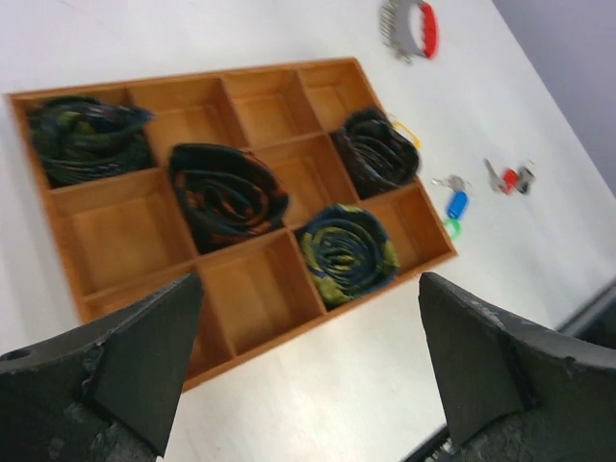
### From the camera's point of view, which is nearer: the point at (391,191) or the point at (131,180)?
the point at (131,180)

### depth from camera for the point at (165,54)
approx. 399 mm

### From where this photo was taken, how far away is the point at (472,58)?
approx. 616 mm

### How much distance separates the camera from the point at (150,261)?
approx. 326 mm

